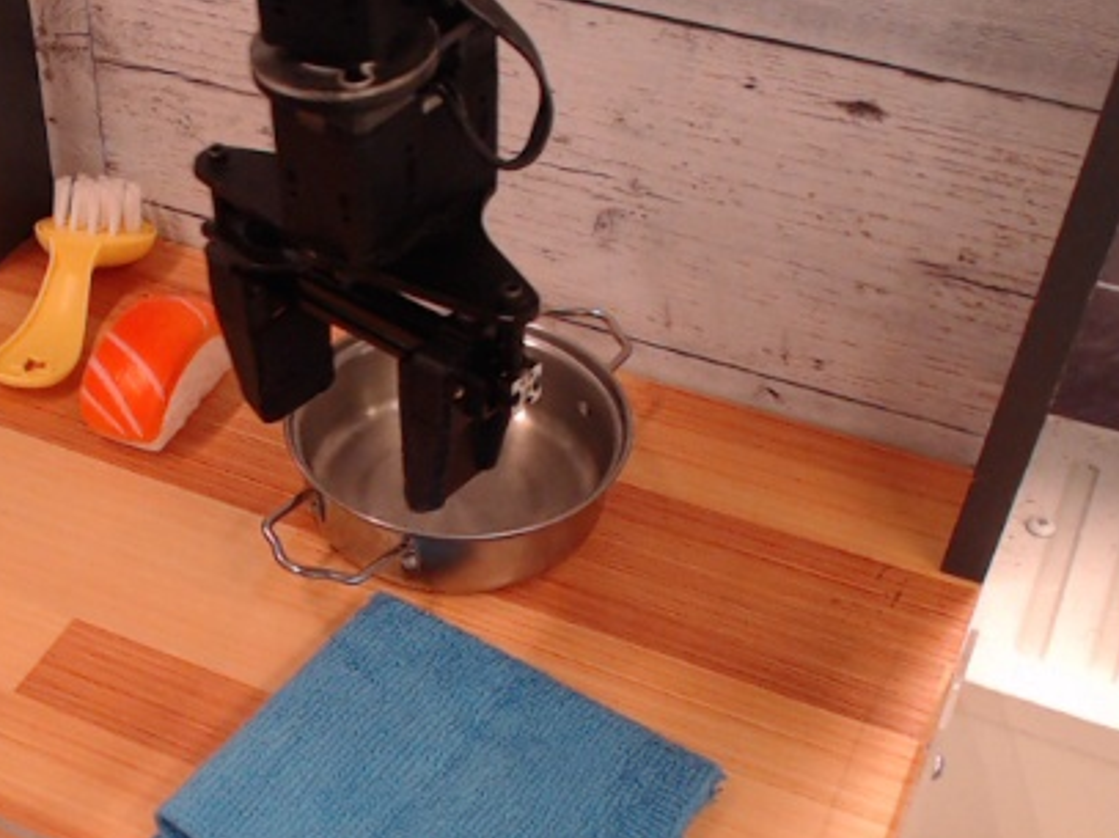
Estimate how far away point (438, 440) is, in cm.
38.3
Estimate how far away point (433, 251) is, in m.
0.374
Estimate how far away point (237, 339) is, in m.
0.422
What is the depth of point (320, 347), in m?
0.442
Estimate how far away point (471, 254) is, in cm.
37.2
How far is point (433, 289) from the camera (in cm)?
36.4
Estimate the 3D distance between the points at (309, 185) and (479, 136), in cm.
4.2
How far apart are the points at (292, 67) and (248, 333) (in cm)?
8.5
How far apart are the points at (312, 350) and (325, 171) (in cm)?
8.4
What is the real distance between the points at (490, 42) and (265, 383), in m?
0.108
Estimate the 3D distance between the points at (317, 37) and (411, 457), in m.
0.102
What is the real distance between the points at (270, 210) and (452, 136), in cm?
4.7
